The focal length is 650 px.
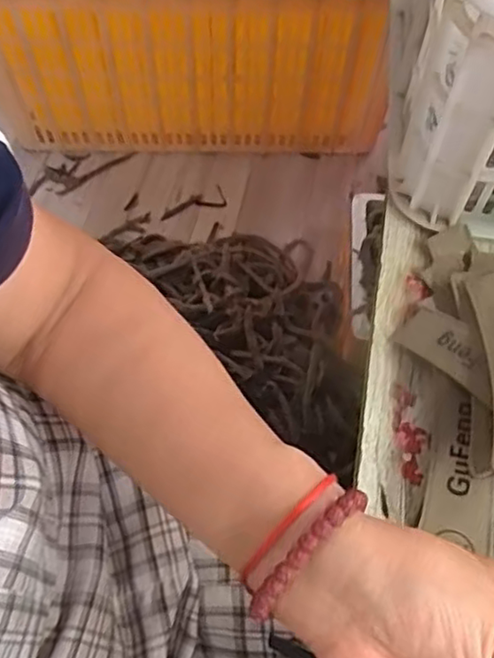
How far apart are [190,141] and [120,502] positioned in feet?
3.41

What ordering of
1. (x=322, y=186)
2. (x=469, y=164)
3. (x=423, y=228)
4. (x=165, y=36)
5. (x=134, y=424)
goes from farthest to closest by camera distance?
1. (x=322, y=186)
2. (x=165, y=36)
3. (x=423, y=228)
4. (x=469, y=164)
5. (x=134, y=424)

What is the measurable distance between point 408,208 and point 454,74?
13.0cm

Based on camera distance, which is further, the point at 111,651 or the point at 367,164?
the point at 367,164

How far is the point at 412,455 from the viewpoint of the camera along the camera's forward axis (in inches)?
16.78

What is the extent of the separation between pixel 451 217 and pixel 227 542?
324mm

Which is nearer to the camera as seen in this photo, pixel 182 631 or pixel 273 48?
pixel 182 631

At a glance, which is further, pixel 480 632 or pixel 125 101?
pixel 125 101

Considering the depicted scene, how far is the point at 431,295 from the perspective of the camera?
480 mm

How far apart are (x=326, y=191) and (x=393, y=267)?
2.811 ft

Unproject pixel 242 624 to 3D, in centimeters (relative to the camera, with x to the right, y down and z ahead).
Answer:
(-0.3, 17.5, 40.0)

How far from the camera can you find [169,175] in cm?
130.4

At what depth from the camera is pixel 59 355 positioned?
0.31 metres

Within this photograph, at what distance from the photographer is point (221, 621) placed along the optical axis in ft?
1.33

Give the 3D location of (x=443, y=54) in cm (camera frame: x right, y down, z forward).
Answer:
(12.7, -17.8, 41.2)

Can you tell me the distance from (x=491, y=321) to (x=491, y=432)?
8.4cm

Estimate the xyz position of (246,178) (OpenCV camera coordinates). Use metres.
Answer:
(-0.001, -0.310, 1.315)

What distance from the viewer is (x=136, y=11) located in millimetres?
999

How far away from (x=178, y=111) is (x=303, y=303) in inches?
17.80

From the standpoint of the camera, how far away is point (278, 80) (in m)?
1.17

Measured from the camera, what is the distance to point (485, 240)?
1.692 ft

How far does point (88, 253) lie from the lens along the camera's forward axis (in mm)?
342

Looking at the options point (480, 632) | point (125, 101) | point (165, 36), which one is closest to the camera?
point (480, 632)
